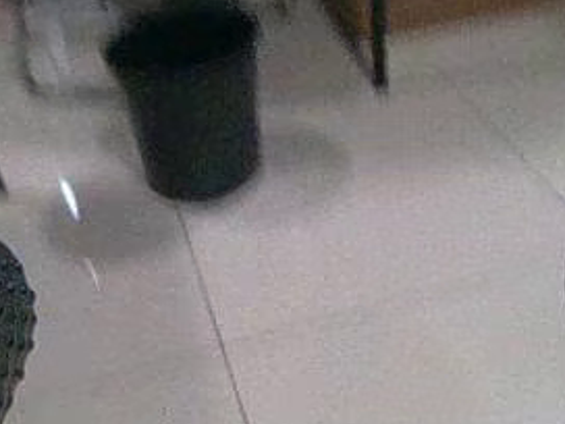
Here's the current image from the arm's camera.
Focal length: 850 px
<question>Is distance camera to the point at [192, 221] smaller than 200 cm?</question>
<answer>yep</answer>
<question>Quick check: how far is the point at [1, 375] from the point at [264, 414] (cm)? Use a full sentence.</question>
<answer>The segment joining the point at [1, 375] and the point at [264, 414] has a length of 92.2 cm.</answer>
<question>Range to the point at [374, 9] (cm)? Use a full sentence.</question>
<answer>The camera sees the point at [374, 9] at a depth of 137.6 cm.</answer>
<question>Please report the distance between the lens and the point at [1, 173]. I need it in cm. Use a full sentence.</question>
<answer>Seen from the camera, the point at [1, 173] lies at a depth of 134.1 cm.</answer>
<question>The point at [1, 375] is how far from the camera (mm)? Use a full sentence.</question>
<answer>The range from the camera to the point at [1, 375] is 89 mm.</answer>
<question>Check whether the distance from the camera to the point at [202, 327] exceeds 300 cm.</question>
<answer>nope</answer>
